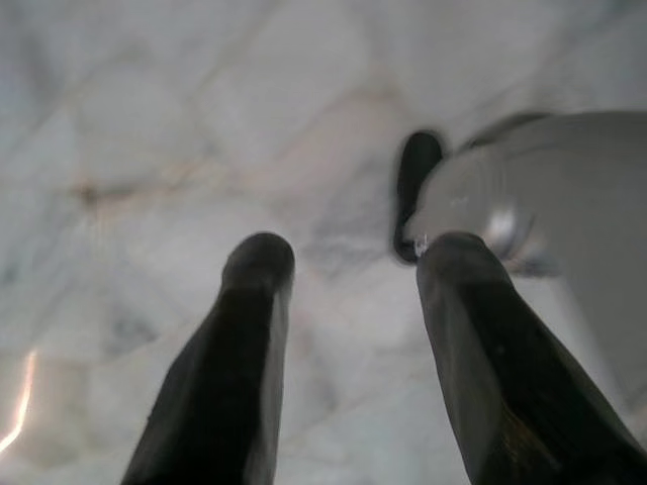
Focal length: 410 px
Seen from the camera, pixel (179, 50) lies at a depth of 0.524 meters.
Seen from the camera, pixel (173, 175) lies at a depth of 0.575 meters.
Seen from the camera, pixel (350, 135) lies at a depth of 0.545 meters.
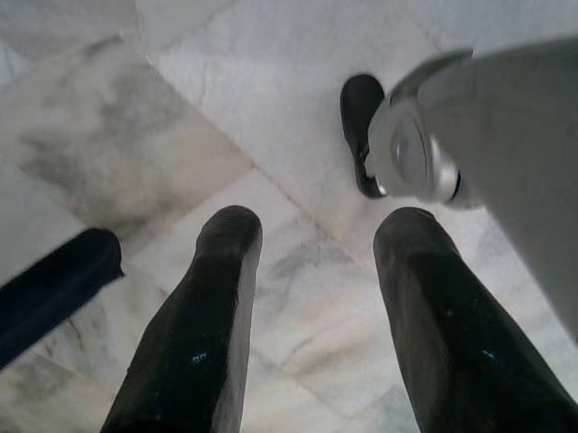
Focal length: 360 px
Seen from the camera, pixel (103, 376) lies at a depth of 0.738 meters.
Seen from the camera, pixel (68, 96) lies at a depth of 0.551 meters.
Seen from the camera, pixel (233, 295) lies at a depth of 0.066 meters.
